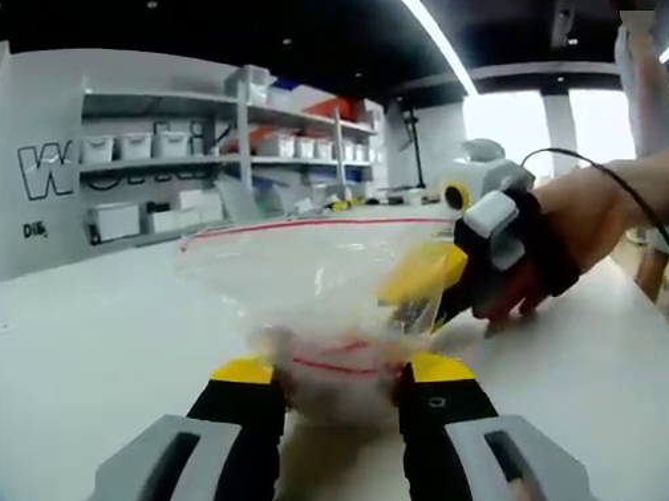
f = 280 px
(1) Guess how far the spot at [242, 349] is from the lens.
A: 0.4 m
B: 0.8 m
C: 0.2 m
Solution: C
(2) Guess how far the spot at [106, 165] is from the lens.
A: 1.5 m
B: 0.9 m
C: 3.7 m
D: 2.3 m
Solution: A
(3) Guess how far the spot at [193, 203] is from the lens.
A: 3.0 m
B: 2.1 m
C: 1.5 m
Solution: B
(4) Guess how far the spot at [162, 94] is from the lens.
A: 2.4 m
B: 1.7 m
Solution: B
